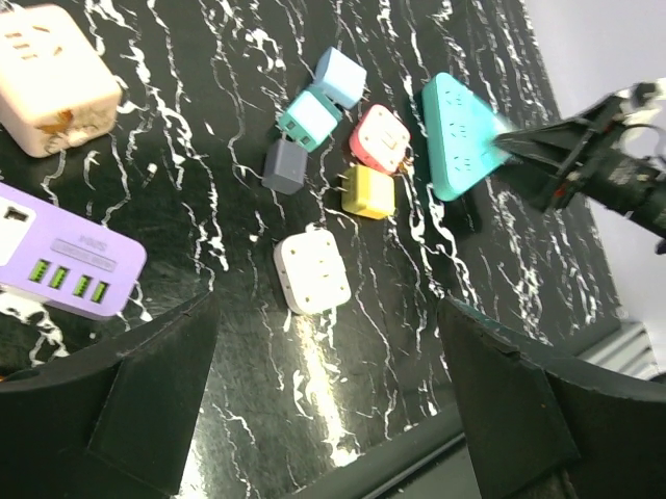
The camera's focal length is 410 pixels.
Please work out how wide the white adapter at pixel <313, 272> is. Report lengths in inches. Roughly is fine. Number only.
2
